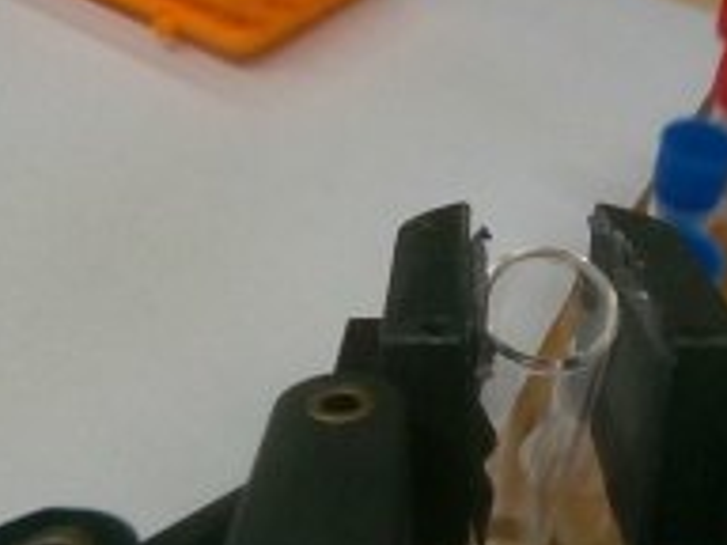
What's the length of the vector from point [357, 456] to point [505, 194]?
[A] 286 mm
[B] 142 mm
[A] 286 mm

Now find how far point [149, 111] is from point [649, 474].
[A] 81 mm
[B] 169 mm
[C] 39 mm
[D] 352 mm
[D] 352 mm

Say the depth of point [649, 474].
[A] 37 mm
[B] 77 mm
[B] 77 mm

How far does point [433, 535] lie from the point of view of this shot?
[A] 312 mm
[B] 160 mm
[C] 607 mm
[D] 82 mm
[D] 82 mm

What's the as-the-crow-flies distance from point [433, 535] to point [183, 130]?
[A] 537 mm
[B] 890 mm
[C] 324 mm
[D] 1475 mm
[C] 324 mm

